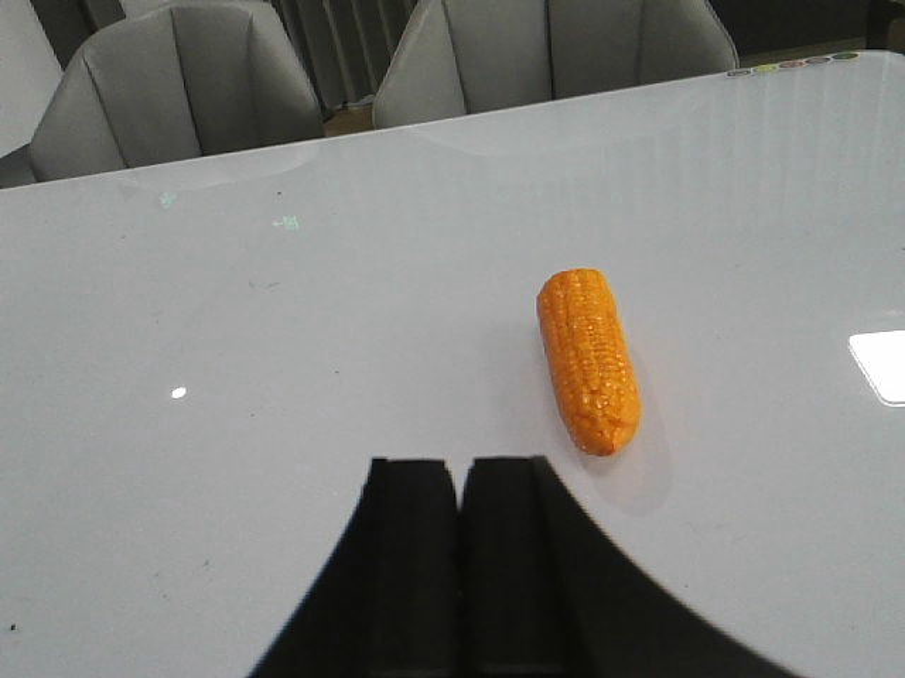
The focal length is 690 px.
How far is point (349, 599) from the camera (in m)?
0.079
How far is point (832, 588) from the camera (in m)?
0.262
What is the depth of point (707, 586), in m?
0.272
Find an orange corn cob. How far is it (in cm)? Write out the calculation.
Location: (591, 373)
Edge pixels: (550, 372), (626, 353)
Span in pixels = √((626 − 550)² + (372 − 353)²) = 78 px
Physical span ≈ 3.9 cm
Distance from the camera = focal length × physical span ÷ span in pixels = 690 × 3.9 ÷ 78 = 34.5 cm
